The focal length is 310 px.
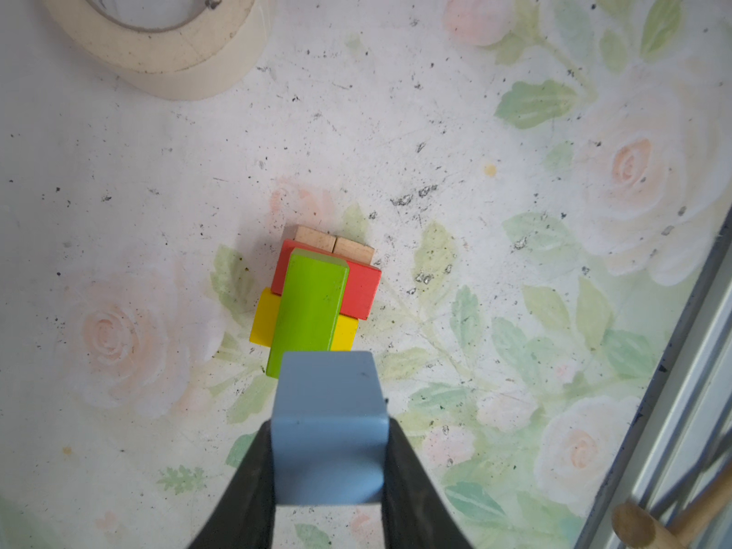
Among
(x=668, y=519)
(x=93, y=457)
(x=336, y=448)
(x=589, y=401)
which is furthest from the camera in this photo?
(x=668, y=519)

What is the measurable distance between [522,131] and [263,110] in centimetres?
16.9

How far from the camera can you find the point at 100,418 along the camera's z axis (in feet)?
0.659

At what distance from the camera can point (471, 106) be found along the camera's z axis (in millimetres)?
205

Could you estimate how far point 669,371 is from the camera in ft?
0.861

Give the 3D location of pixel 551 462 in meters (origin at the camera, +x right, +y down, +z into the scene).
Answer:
(0.139, 0.133, 0.258)

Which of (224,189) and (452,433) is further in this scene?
(452,433)

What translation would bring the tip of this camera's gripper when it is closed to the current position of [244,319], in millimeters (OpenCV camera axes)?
(-73, -19, 110)

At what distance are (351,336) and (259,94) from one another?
152 millimetres

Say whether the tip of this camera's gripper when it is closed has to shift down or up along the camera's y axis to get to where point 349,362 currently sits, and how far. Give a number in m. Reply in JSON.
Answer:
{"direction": "up", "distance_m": 0.021}

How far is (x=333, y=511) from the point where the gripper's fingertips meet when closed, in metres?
0.188

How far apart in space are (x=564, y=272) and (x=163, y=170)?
0.915ft

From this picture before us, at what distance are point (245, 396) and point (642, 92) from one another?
0.328m

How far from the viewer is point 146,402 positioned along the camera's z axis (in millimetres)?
204

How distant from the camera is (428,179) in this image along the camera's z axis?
209 millimetres

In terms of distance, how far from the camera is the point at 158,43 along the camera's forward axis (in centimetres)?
14.0

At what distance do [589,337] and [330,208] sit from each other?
206 mm

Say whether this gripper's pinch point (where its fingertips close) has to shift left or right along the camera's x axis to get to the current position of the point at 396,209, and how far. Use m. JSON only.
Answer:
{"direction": "right", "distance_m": 0.031}

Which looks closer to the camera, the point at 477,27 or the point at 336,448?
the point at 336,448

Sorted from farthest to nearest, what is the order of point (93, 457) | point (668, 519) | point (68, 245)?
point (668, 519) → point (93, 457) → point (68, 245)

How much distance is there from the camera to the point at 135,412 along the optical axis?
0.668 ft

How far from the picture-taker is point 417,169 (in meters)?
0.206

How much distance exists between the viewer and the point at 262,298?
0.177 metres

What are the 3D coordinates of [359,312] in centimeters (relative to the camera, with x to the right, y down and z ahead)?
(-0.5, 2.1, 18.5)

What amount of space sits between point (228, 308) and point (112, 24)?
0.156 m

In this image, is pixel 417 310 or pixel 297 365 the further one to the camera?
pixel 417 310

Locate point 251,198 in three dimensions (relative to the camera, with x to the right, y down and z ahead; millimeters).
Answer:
(-76, -46, 193)
